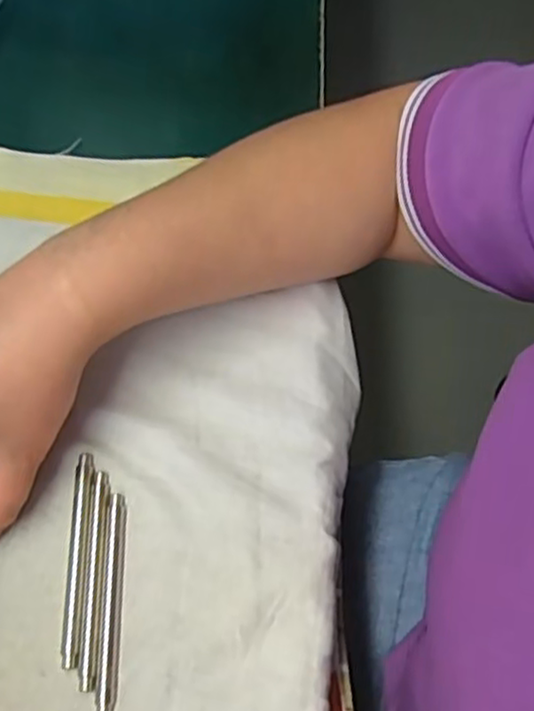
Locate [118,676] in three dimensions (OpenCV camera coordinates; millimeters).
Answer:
(-64, 137, 296)

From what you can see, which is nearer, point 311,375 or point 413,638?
point 311,375

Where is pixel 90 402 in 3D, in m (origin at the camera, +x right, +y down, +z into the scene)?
(-0.088, 0.024, 0.348)

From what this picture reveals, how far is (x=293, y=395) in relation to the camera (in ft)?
1.16

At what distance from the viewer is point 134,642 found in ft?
0.99

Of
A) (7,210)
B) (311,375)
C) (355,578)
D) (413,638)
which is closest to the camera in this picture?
(311,375)

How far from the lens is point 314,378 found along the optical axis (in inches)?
14.05

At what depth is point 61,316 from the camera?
0.28 metres

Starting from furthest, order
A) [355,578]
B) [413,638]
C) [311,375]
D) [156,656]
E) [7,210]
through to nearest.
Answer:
[355,578] > [413,638] > [7,210] > [311,375] > [156,656]

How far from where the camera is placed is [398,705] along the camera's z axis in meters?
0.44

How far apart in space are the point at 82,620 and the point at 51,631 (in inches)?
0.70

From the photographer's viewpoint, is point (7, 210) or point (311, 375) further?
point (7, 210)

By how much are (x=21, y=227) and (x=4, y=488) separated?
0.530ft

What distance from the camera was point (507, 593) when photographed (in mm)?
280

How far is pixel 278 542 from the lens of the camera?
31.9 centimetres

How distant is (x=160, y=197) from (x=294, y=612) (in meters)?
0.19

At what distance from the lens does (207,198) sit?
313mm

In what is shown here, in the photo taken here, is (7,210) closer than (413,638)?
Yes

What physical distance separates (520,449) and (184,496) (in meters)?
0.15

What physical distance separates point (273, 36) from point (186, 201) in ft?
0.68

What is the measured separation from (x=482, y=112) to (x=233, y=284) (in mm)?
129

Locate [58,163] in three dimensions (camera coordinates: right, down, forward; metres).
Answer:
(-0.124, -0.112, 0.414)

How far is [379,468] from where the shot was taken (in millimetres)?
535
